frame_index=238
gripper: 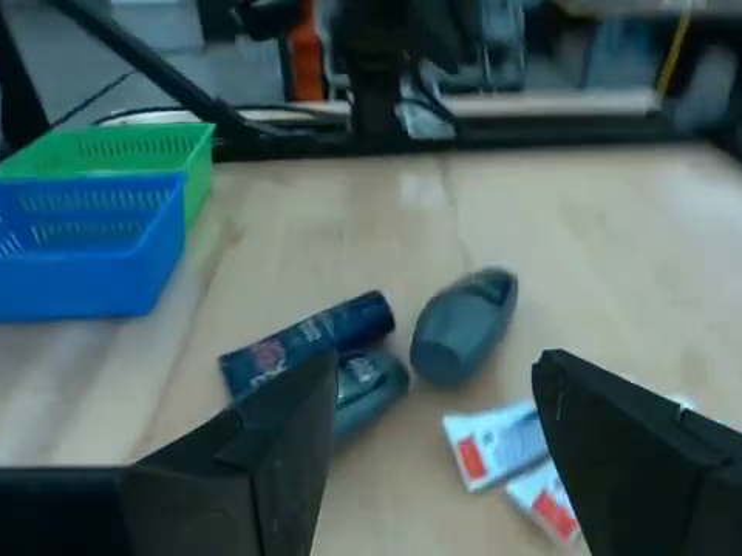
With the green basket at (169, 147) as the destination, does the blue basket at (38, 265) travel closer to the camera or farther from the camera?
Farther

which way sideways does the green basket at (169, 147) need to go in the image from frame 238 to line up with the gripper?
Right

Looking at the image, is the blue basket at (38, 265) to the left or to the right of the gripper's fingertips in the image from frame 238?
Left

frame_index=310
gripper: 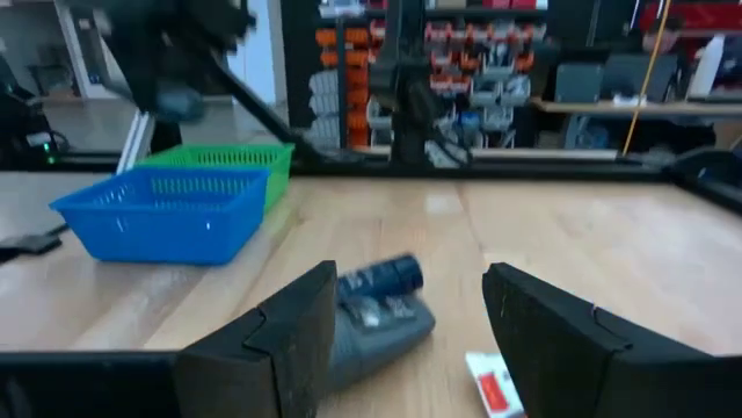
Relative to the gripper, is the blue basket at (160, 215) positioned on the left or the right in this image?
Left

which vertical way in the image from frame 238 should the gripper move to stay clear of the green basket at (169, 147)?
Down

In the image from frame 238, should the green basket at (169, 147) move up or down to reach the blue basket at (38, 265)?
Down

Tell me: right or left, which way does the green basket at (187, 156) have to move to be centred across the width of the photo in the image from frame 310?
Right

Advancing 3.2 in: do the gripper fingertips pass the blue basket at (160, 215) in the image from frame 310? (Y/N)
N

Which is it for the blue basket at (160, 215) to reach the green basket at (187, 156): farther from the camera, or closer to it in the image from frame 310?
Farther

